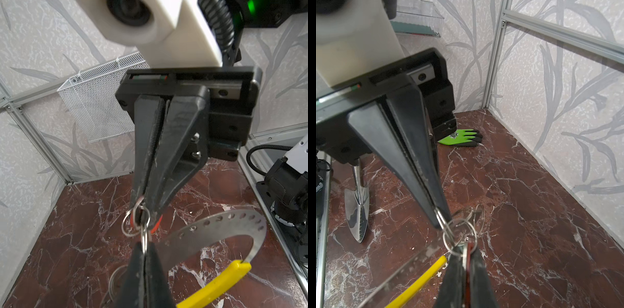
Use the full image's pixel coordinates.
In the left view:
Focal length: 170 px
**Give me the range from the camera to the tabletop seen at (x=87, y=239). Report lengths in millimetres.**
526 millimetres

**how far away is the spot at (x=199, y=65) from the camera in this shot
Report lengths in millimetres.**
117 millimetres

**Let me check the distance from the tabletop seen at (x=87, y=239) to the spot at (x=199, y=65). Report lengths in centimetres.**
56.2 centimetres

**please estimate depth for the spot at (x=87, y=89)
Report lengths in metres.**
0.504 metres

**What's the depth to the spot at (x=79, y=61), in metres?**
0.527 metres

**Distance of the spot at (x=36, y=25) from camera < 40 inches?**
Yes

